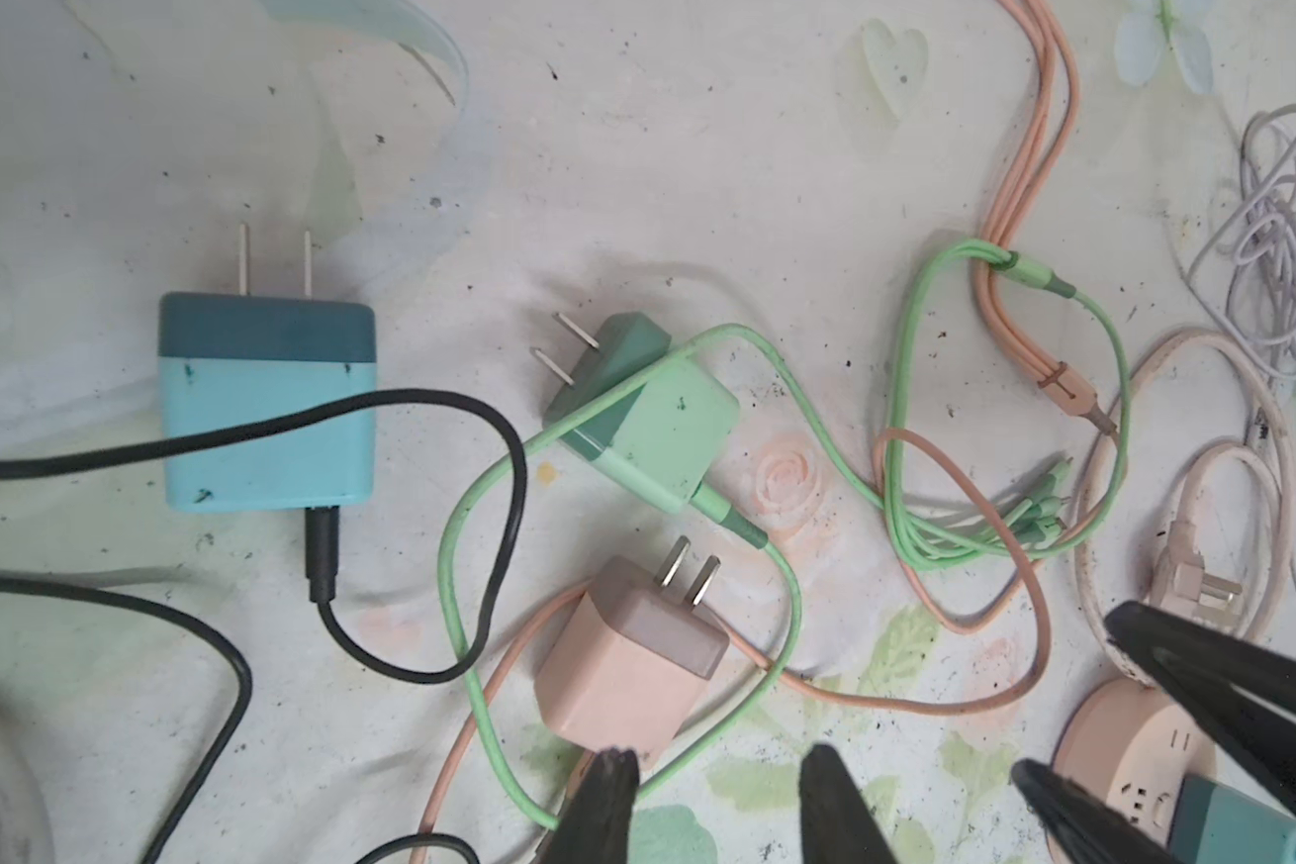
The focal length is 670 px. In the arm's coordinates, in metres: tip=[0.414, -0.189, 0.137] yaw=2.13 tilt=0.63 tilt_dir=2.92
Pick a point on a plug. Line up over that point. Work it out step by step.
Plug: pixel (633, 657)
Going straight down, the gripper lands at: (525, 577)
Gap right in the picture: about 0.023 m
Gap up in the picture: about -0.018 m
Picture right, in the arm's axes = (cos(yaw), sin(yaw)) = (cos(2.13), sin(2.13)) = (-0.531, 0.848)
Picture up, in the arm's axes = (-sin(yaw), cos(yaw)) = (-0.848, -0.531)
Move = gap right * picture right + gap up * picture up = 0.023 * (-0.531, 0.848) + (-0.018) * (-0.848, -0.531) = (0.003, 0.029) m
New position = tip + move = (0.414, -0.189) + (0.003, 0.029) = (0.417, -0.160) m
Distance to move = sqrt(0.003^2 + 0.029^2) = 0.029 m
Lined up before moving (within 0.02 m)? 0.029 >= 0.02, so no
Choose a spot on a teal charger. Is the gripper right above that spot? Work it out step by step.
Teal charger: pixel (257, 355)
Going straight down, the gripper lands at: (525, 577)
Gap right in the picture: about -0.063 m
Gap up in the picture: about 0.061 m
Picture right, in the arm's axes = (cos(yaw), sin(yaw)) = (cos(2.13), sin(2.13)) = (-0.531, 0.848)
Picture up, in the arm's axes = (-sin(yaw), cos(yaw)) = (-0.848, -0.531)
Move = gap right * picture right + gap up * picture up = -0.063 * (-0.531, 0.848) + 0.061 * (-0.848, -0.531) = (-0.018, -0.086) m
New position = tip + move = (0.414, -0.189) + (-0.018, -0.086) = (0.396, -0.275) m
Distance to move = sqrt((-0.018)^2 + (-0.086)^2) = 0.088 m
Lined up (within 0.02 m)? 0.088 >= 0.02, so no
